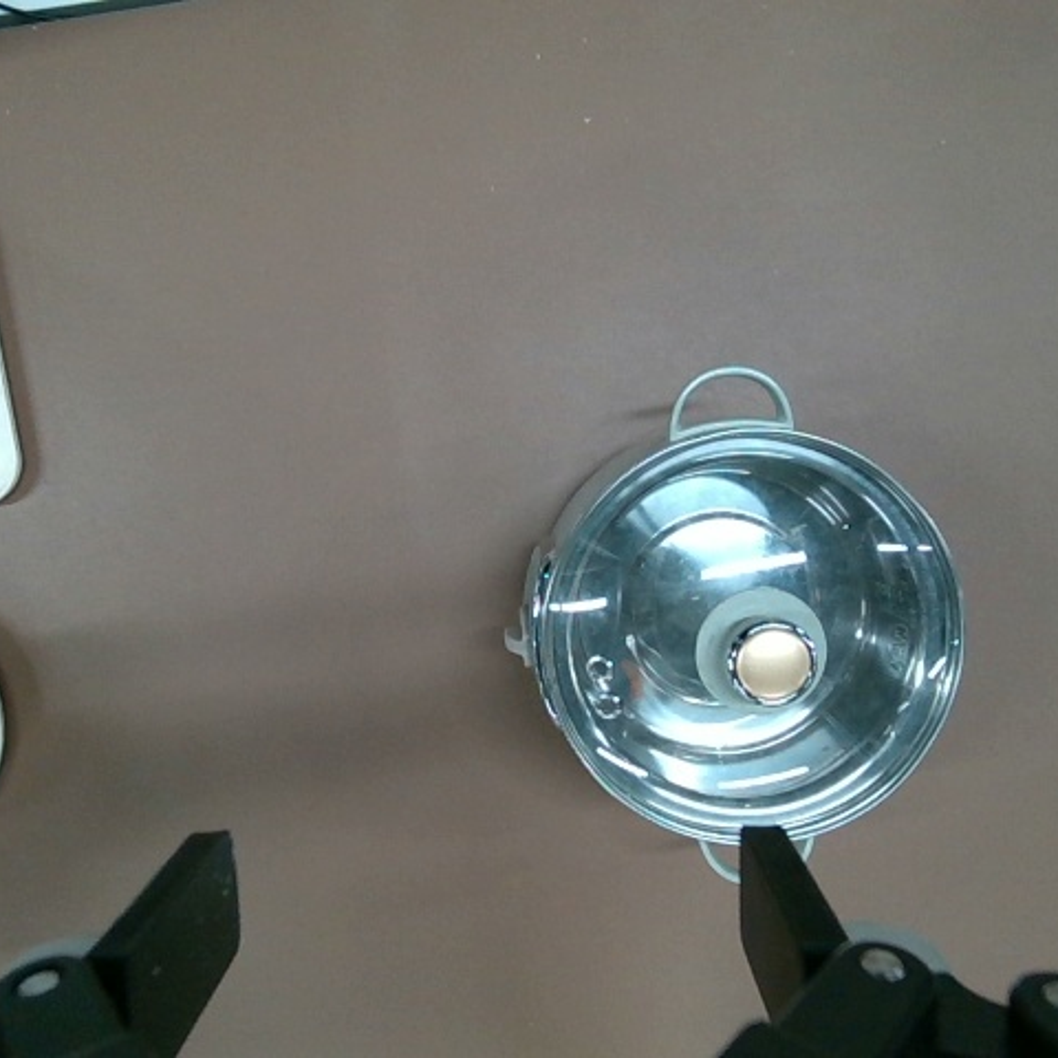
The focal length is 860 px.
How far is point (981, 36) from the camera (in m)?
0.581
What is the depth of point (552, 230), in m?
0.598
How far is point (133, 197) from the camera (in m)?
0.602
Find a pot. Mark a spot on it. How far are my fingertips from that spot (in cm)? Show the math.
Where the fingertips would meet: at (489, 843), depth ≈ 16.4 cm
Pot: at (739, 633), depth ≈ 44.7 cm
Forward = object depth − fingertip depth = 44.7 − 16.4 = 28.3 cm
Right of the fingertips ≈ 11.2 cm
Down from the fingertips ≈ -0.7 cm
Distance = √(forward² + right² + down²) = √(28.3² + 11.2² + (-0.7)²) = 30.4 cm
